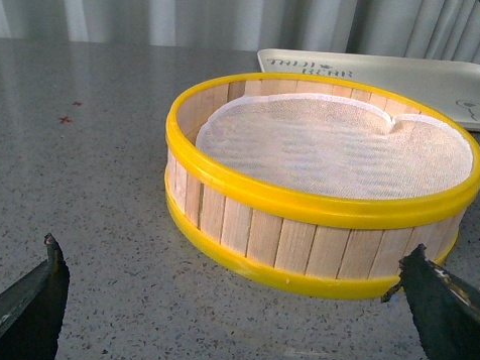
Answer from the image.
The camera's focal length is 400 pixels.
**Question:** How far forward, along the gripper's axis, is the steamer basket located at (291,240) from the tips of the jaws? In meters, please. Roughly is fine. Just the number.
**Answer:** 0.10

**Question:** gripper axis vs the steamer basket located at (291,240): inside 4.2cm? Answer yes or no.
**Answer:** no

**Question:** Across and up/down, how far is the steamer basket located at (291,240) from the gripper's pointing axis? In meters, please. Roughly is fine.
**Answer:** 0.04 right, 0.07 down

